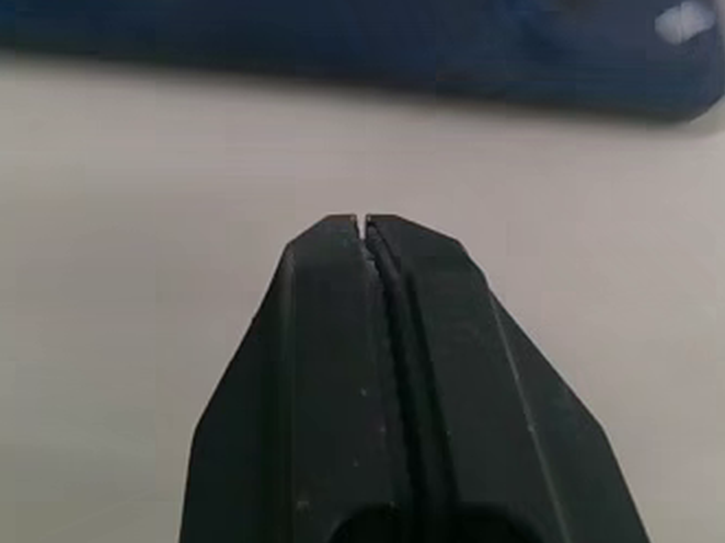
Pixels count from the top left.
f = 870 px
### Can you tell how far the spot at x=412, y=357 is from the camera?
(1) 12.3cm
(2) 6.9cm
2

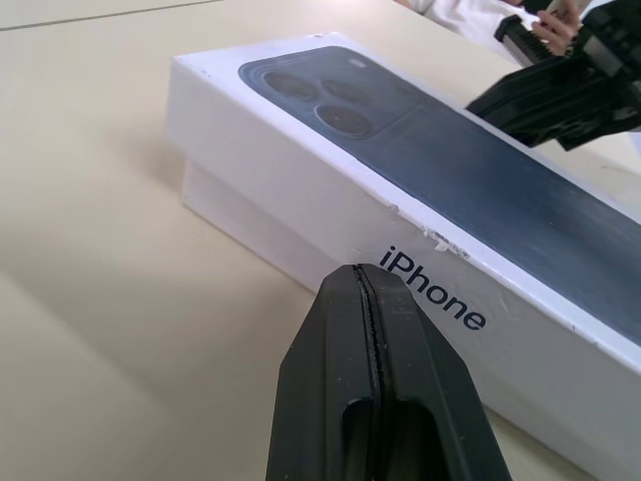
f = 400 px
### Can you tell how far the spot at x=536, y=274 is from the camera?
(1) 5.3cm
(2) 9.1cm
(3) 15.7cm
2

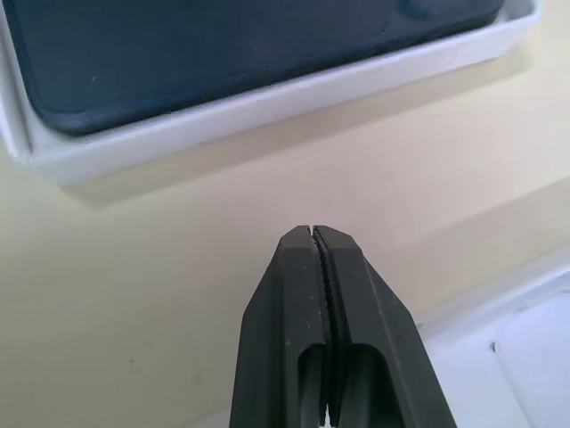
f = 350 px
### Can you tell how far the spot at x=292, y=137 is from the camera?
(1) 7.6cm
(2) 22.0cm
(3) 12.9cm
3

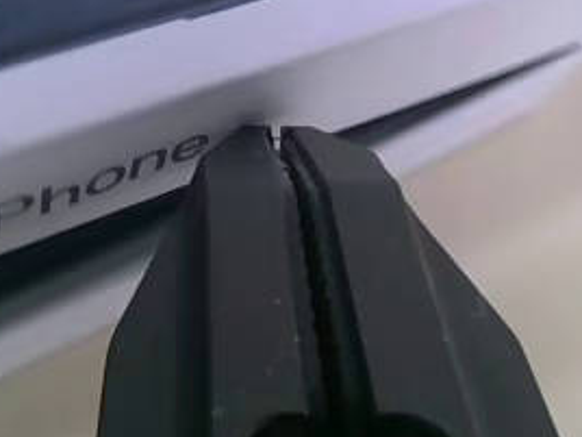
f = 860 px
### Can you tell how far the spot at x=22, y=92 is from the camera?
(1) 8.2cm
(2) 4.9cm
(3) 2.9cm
1

